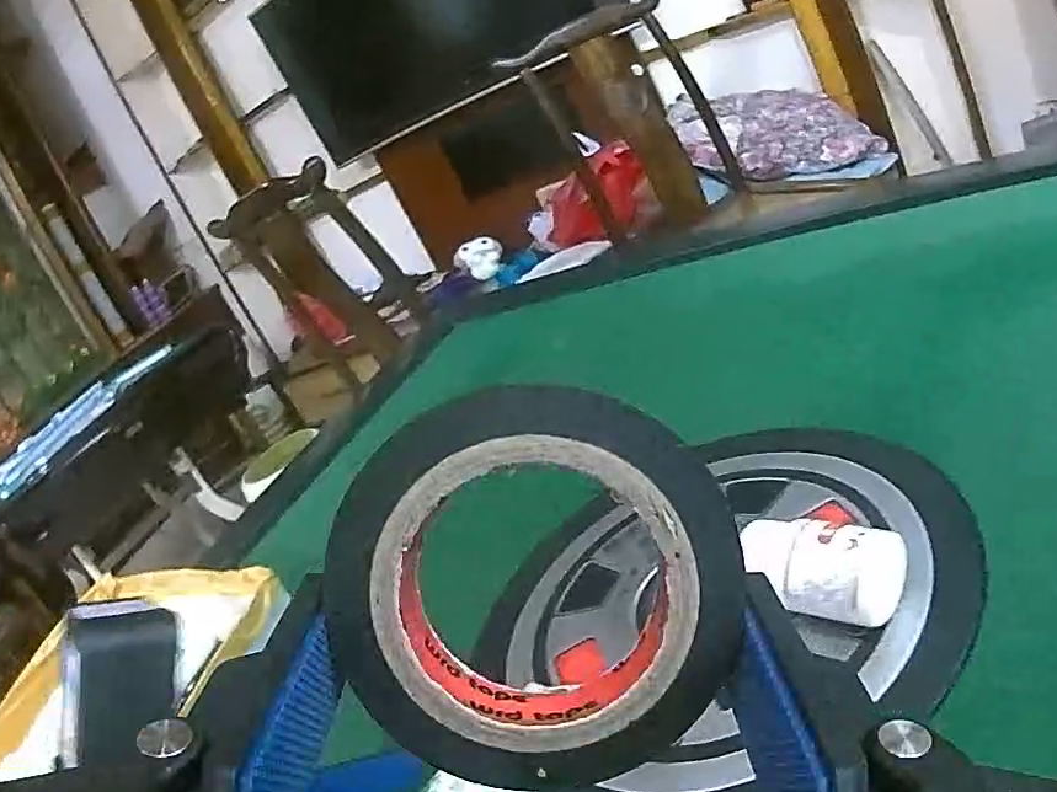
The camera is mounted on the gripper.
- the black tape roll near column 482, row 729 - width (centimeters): 6.0
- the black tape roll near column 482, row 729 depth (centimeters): 10.2
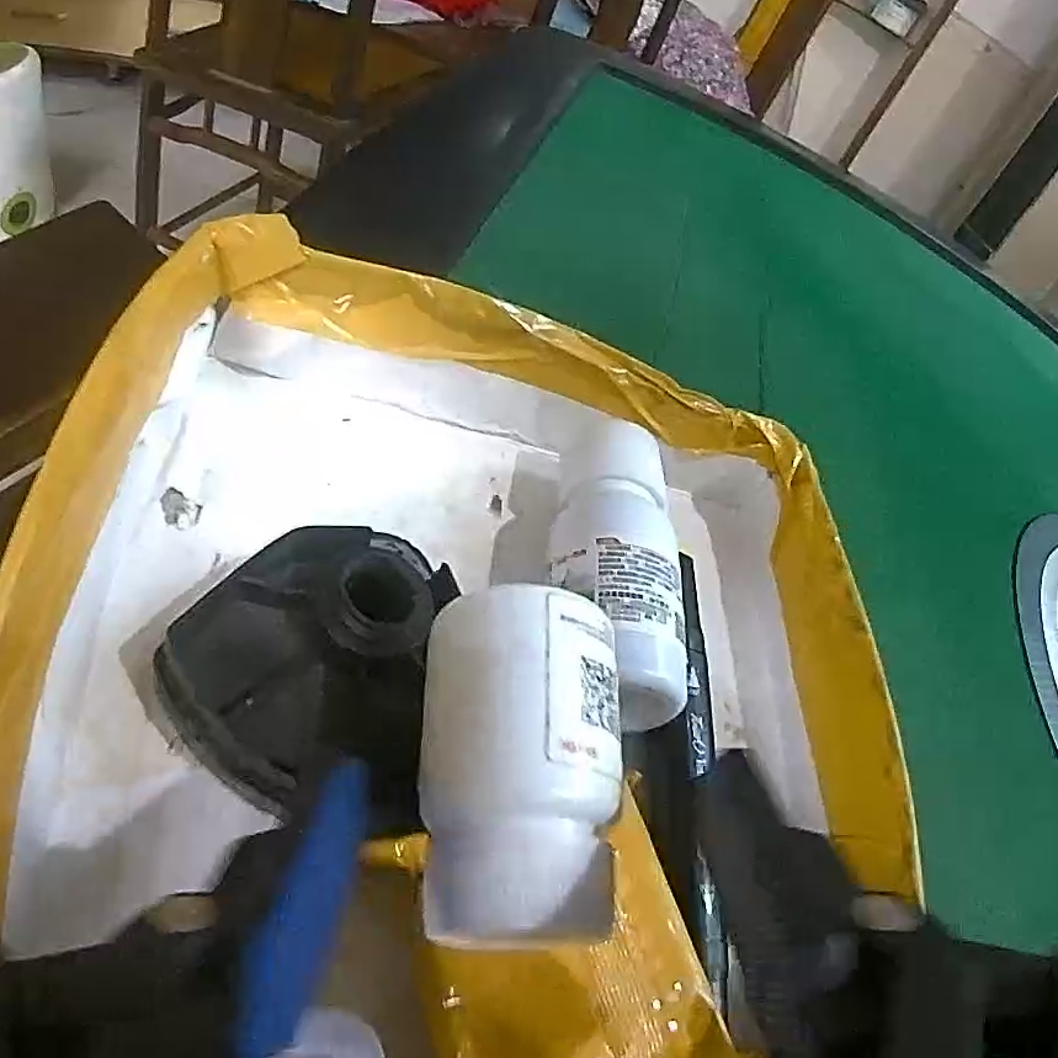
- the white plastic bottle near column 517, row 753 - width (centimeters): 3.0
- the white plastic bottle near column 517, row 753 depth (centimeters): 10.6
